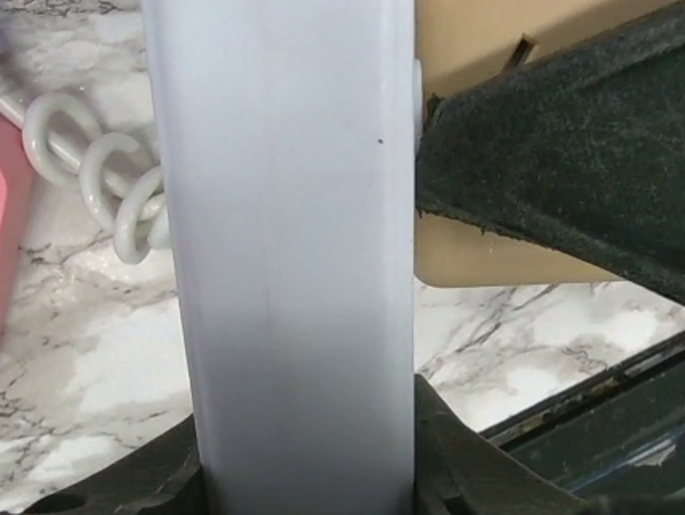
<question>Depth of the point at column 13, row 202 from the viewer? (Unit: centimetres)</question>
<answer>22.2 cm</answer>
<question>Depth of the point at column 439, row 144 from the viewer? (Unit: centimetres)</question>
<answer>7.8 cm</answer>
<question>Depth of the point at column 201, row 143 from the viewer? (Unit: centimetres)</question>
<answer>7.7 cm</answer>
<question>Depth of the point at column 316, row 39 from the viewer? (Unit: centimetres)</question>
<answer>7.1 cm</answer>
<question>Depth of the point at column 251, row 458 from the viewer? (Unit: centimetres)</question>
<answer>8.9 cm</answer>
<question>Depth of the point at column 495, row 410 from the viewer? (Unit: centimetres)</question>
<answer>38.2 cm</answer>
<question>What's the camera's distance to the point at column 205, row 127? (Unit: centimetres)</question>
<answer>7.6 cm</answer>
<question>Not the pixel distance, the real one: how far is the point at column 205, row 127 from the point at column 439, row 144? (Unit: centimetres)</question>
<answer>2.8 cm</answer>
